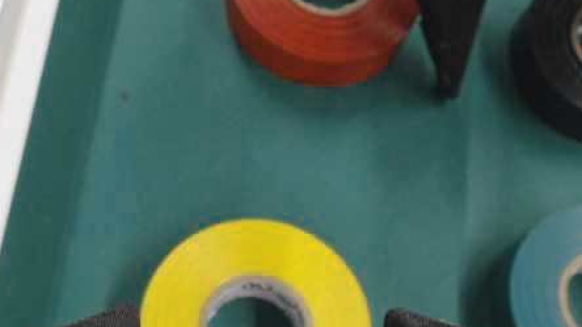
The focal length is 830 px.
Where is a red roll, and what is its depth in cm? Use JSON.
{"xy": [316, 46], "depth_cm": 29.6}
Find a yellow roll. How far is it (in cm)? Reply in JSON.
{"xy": [275, 263], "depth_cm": 27.1}
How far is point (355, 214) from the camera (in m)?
0.299
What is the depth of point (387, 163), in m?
0.307
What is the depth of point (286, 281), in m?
0.270
